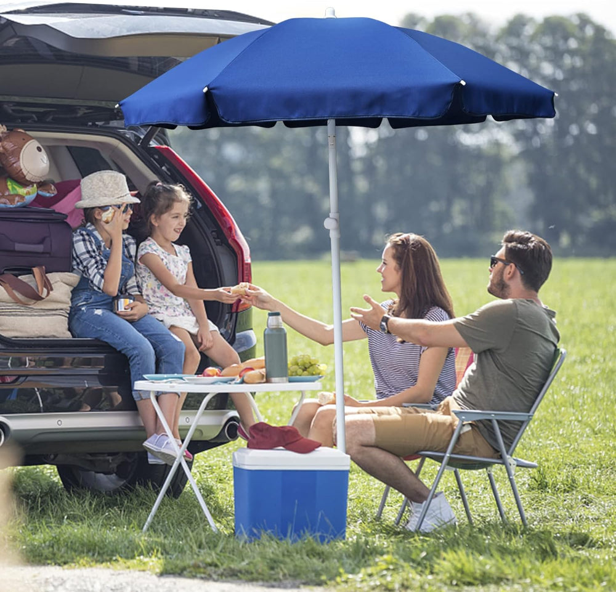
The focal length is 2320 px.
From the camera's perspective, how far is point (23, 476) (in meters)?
13.1

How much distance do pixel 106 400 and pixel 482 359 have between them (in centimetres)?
160

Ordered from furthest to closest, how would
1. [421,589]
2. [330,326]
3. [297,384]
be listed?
[330,326] → [297,384] → [421,589]

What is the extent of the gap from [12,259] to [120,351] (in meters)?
0.67

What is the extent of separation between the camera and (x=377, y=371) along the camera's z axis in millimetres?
10914

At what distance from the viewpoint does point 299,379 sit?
972 cm

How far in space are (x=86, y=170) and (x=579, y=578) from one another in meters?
4.46

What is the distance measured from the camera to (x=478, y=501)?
1171 centimetres

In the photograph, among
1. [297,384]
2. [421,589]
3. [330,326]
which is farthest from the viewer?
[330,326]

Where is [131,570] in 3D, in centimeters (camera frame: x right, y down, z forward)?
(-62, 96, 808)

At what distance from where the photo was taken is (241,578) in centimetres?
784

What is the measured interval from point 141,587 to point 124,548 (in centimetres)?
95

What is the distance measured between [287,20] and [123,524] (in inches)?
88.3

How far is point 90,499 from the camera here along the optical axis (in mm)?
11320

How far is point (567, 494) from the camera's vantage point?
38.8ft

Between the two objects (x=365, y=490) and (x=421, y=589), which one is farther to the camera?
(x=365, y=490)

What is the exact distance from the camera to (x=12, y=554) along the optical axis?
8.58 metres

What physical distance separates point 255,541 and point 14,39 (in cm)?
247

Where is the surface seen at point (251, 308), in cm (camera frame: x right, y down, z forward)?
(-28, 6, 1151)

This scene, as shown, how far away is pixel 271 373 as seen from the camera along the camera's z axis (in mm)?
9375

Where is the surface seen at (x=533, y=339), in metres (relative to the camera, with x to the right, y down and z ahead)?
(0.93, 0.18, 9.55)

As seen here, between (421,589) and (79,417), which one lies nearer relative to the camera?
(421,589)

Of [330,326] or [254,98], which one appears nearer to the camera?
[254,98]
